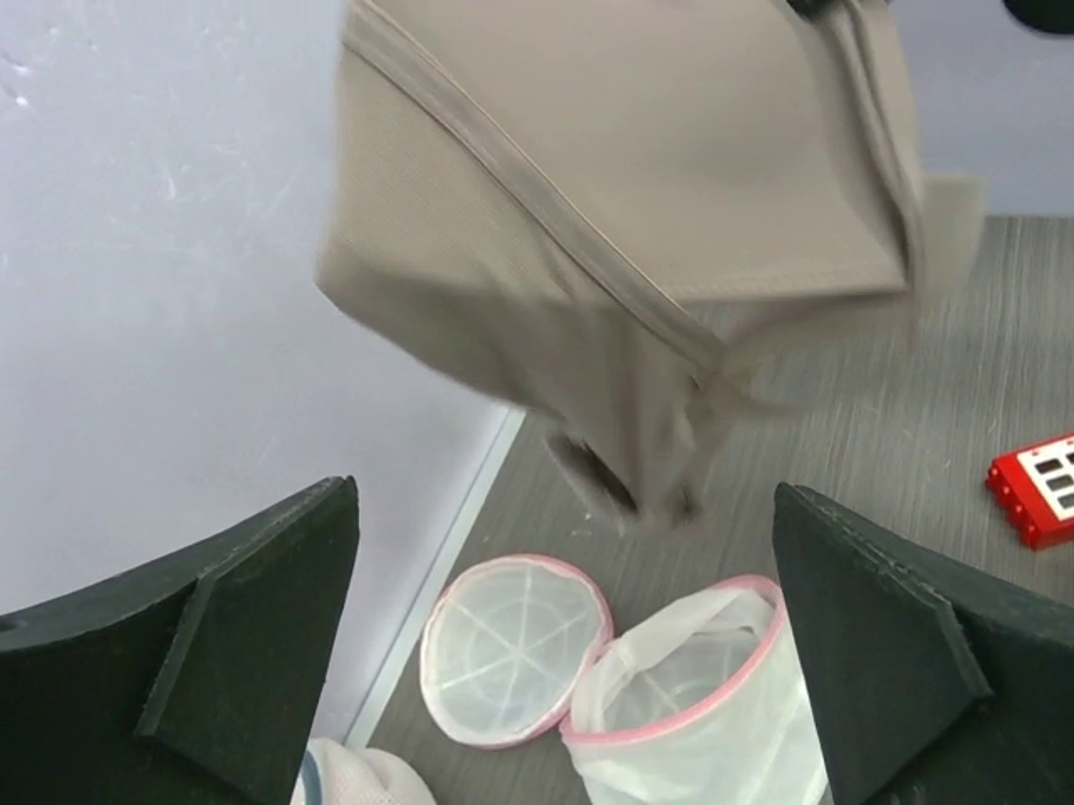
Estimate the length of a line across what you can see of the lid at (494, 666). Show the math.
Actual span ≈ 16.0 cm
Opposite edges: (451, 738), (560, 561)
Apparent span = √((560 − 451)² + (738 − 561)²) = 208 px
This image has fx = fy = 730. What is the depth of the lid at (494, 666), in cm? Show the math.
Distance from the camera = focal length × actual span ÷ apparent span = 730 × 16.0 ÷ 208 = 56.2 cm
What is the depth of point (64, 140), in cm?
37.5
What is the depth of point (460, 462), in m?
0.705
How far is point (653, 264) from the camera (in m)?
0.160
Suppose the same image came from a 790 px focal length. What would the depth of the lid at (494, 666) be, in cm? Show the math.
Distance from the camera = focal length × actual span ÷ apparent span = 790 × 16.0 ÷ 208 = 60.8 cm
